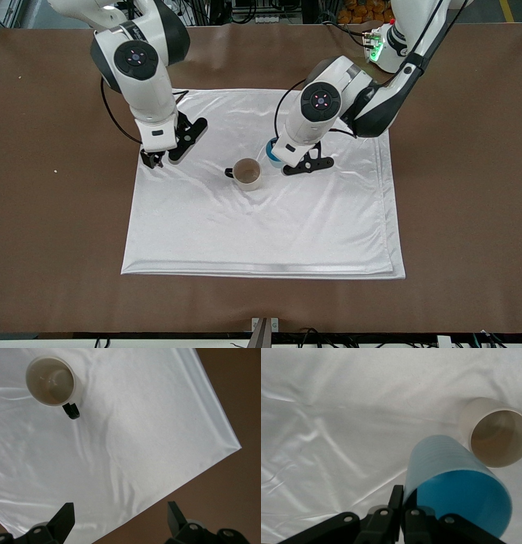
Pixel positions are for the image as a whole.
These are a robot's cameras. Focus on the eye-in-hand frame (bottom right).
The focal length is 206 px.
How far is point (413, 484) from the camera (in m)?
0.14
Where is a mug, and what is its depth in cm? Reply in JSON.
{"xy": [501, 431], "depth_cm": 37.1}
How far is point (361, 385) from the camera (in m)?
0.34
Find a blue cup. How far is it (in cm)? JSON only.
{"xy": [458, 486], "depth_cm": 22.0}
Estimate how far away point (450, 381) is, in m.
0.34
